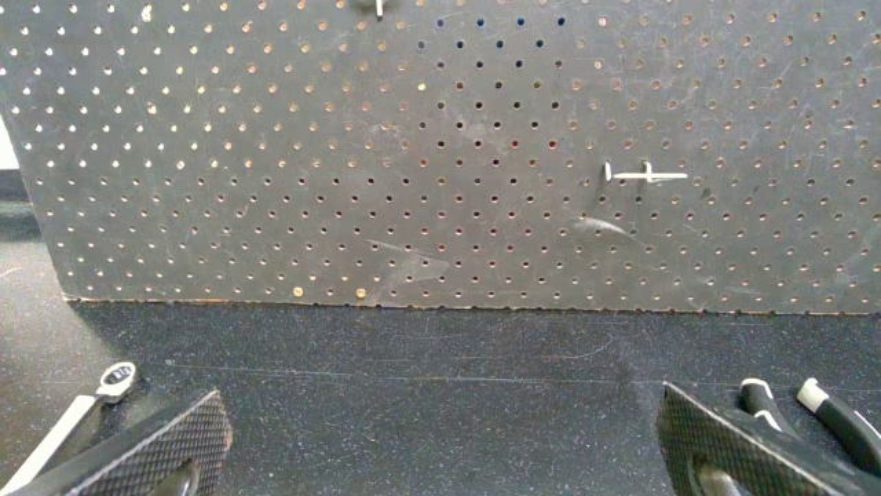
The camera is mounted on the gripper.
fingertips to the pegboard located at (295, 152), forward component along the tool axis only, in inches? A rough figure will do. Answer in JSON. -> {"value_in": 10}
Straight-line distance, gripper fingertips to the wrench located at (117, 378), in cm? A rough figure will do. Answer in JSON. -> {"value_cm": 31}
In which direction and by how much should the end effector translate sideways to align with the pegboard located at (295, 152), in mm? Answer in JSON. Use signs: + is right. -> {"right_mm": -115}
